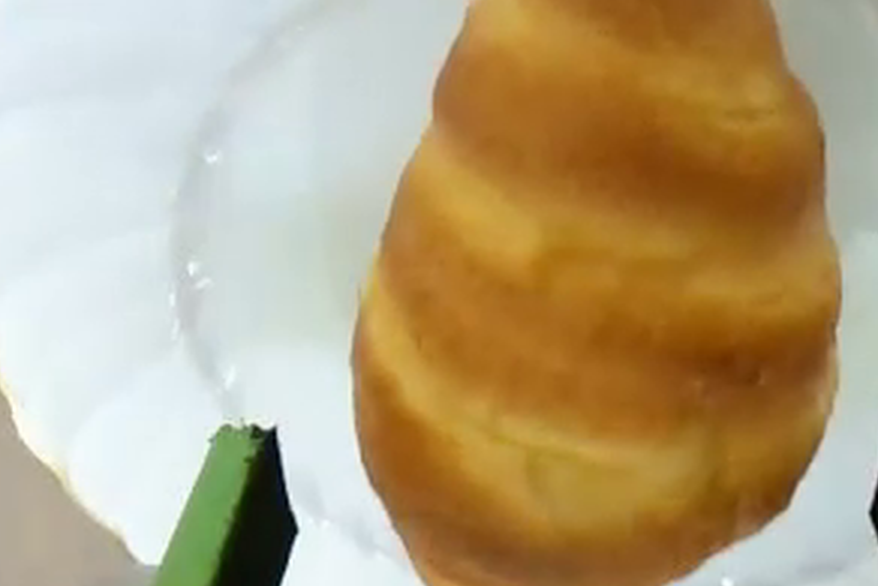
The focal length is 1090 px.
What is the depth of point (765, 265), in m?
0.126
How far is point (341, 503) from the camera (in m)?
0.197
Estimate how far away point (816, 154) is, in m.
0.130
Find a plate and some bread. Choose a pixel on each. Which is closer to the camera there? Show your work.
Plate: at (112, 97), depth: about 15.6 cm
Bread: at (596, 256), depth: about 12.2 cm
Depths: 12.2 < 15.6
Closer: bread
